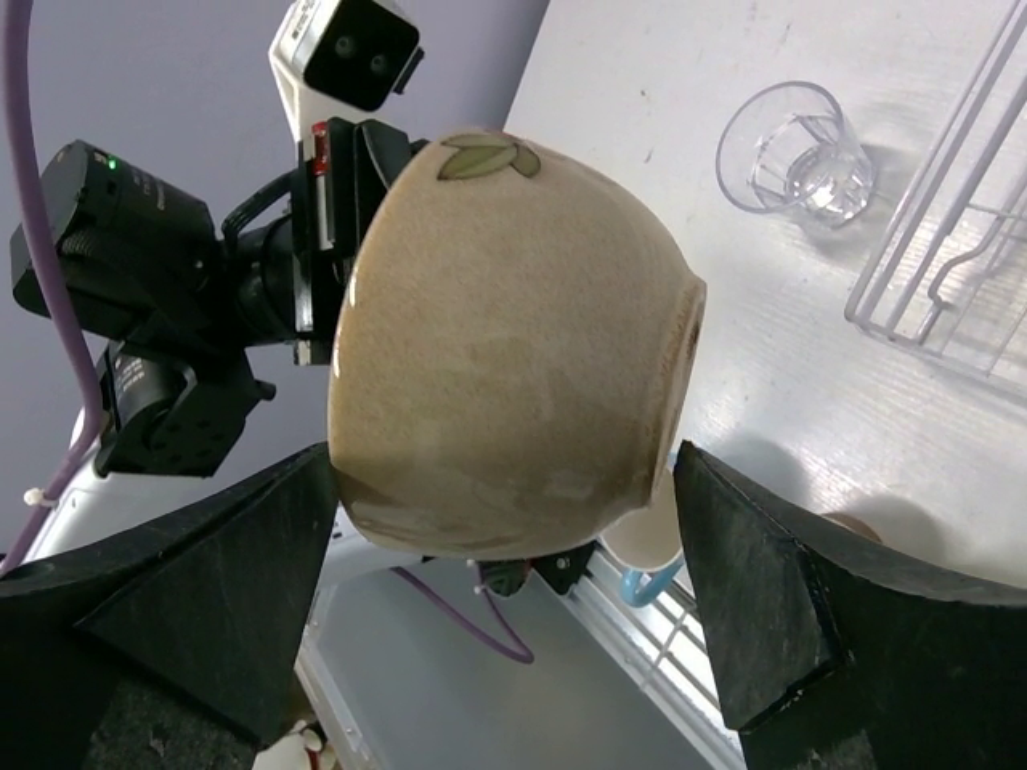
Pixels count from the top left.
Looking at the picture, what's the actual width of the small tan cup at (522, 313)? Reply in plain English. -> For the small tan cup at (522, 313), the width is 7.4 centimetres.
